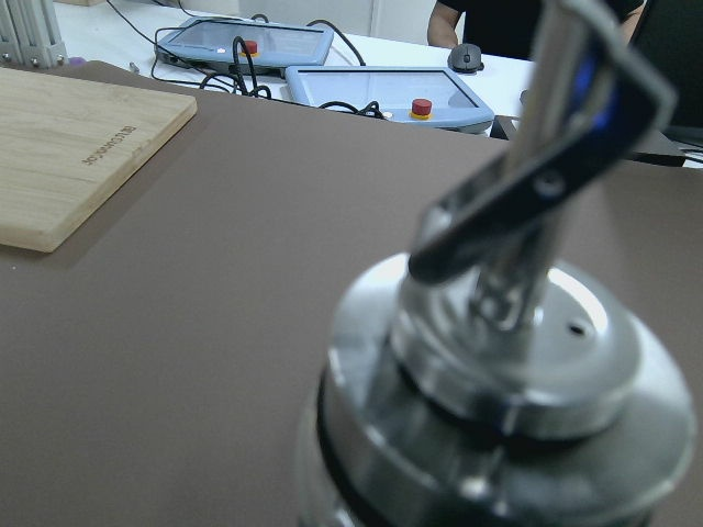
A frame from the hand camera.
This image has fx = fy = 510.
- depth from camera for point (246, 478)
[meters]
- About 0.223 m.
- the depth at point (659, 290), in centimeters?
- About 35.4 cm.
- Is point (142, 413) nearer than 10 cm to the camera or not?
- No.
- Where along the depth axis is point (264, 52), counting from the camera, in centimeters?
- About 90.3 cm.
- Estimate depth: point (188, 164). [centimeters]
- About 42.9 cm.
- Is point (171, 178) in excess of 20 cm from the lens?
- Yes.
